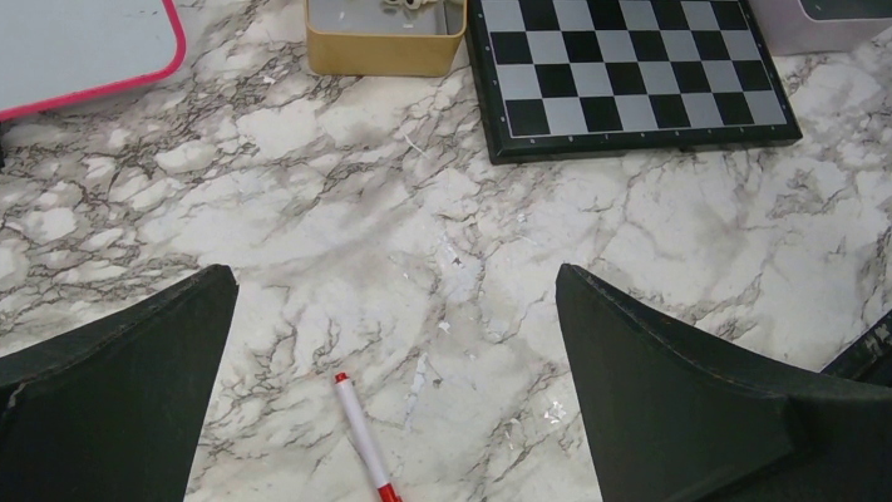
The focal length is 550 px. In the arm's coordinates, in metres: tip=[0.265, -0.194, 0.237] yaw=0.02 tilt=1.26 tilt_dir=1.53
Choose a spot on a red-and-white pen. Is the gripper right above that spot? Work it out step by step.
Red-and-white pen: pixel (350, 402)
Spot straight below the gripper: (346, 364)
Error right in the image ≈ 0.003 m
Error up in the image ≈ -0.023 m
Image right, in the arm's axes = (cos(yaw), sin(yaw)) = (cos(0.02), sin(0.02)) = (1.000, 0.020)
Image up, in the arm's axes = (-sin(yaw), cos(yaw)) = (-0.020, 1.000)
Move = error right × image right + error up × image up = 0.003 × (1.000, 0.020) + (-0.023) × (-0.020, 1.000) = (0.003, -0.023) m
Goal = tip + move = (0.265, -0.194) + (0.003, -0.023) = (0.268, -0.217) m
Length of the move = √(0.003² + (-0.023)²) = 0.023 m
Lined up (within 0.02 m)? 0.023 ≥ 0.02, so no
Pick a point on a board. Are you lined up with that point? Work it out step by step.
Board: pixel (620, 57)
Spot straight below the gripper: (346, 364)
Error right in the image ≈ 0.217 m
Error up in the image ≈ 0.249 m
Image right, in the arm's axes = (cos(yaw), sin(yaw)) = (cos(0.02), sin(0.02)) = (1.000, 0.020)
Image up, in the arm's axes = (-sin(yaw), cos(yaw)) = (-0.020, 1.000)
Move = error right × image right + error up × image up = 0.217 × (1.000, 0.020) + 0.249 × (-0.020, 1.000) = (0.212, 0.253) m
Goal = tip + move = (0.265, -0.194) + (0.212, 0.253) = (0.477, 0.059) m
Length of the move = √(0.212² + 0.253²) = 0.330 m
Lined up (within 0.02 m)? 0.330 ≥ 0.02, so no
